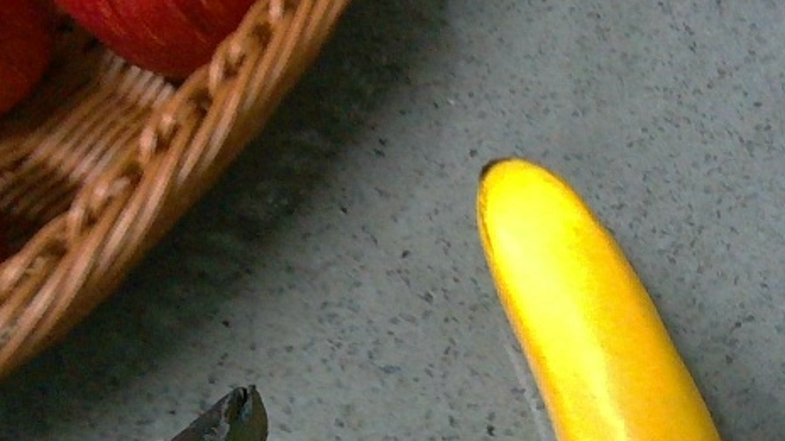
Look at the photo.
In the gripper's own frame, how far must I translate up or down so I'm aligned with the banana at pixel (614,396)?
down by 0.037 meters
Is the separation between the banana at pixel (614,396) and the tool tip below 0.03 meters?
nope
